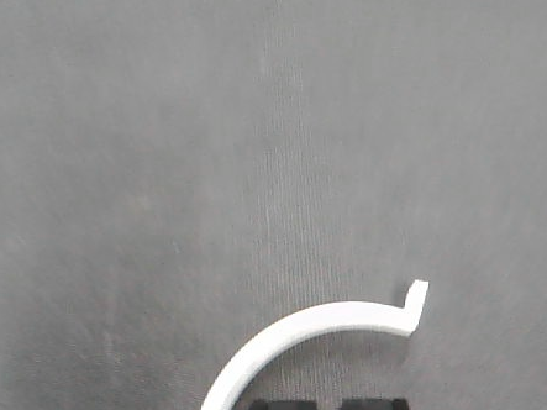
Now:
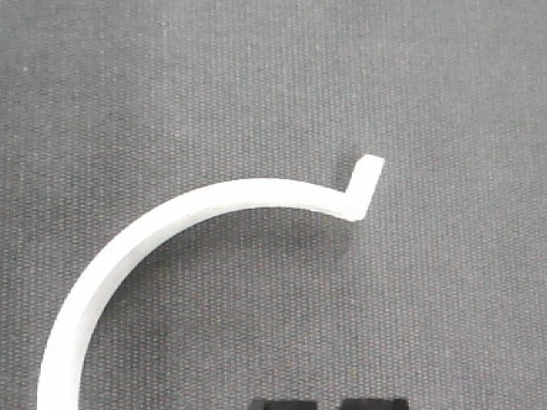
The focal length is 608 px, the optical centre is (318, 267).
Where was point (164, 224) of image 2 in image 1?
[273, 341]
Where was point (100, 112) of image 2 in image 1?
[225, 272]
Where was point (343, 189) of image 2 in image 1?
[401, 306]
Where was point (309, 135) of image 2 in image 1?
[371, 275]
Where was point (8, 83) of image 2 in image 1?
[164, 258]
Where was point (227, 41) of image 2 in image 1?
[309, 217]
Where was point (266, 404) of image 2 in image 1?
on the gripper
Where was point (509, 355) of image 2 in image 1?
out of view
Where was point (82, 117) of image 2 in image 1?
[213, 276]
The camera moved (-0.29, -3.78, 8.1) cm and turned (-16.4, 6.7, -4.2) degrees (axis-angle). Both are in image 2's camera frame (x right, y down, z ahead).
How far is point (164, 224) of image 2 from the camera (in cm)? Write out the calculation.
Same point in image 1: (273, 341)
Lens distortion: small
Corrected for the turn = (273, 341) rotated by (16.4, -6.7, 4.2) degrees = (201, 159)
Shift in y = 159 - 224 = -65 px
Pixels from centre = 159 - 267 = -108 px
Depth = (focal length * move down - pixels from centre * move ahead) / shift = (608 * (-3.78) - (-108) * 8.1) / (-65) = (-2298.24 - (-874.8)) / (-65) = -1423.44 / (-65) = 21.9 cm
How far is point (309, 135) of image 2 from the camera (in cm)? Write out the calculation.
Same point in image 1: (371, 275)
Lens distortion: small
Corrected for the turn = (371, 275) rotated by (16.4, -6.7, 4.2) degrees = (306, 98)
Shift in y = 98 - 135 = -37 px
Pixels from centre = 98 - 267 = -169 px
Depth = (focal length * move down - pixels from centre * move ahead) / shift = (608 * (-3.78) - (-169) * 8.1) / (-37) = (-2298.24 - (-1368.9)) / (-37) = -929.34 / (-37) = 25.1 cm
